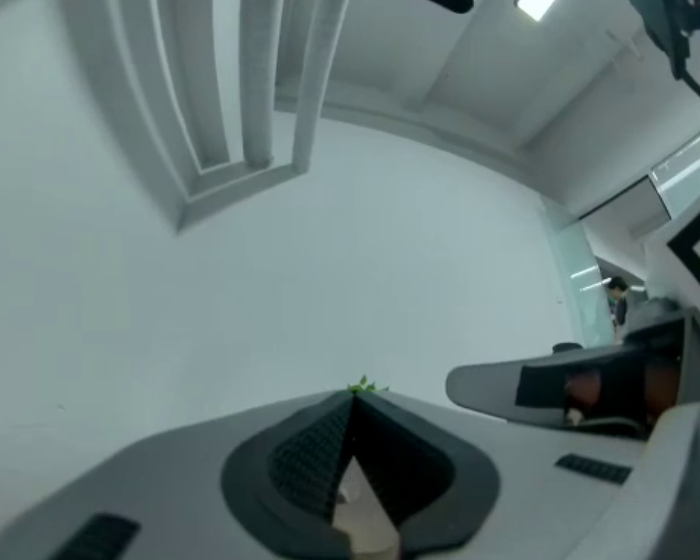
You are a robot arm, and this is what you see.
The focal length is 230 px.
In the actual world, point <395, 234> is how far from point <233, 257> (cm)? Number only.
72.3

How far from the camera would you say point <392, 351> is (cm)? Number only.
85.5

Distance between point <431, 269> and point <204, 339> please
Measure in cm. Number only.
98.7

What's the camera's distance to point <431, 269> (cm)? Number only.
105.2

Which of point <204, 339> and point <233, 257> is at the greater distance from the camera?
point <233, 257>

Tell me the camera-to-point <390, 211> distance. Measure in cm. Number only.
111.8

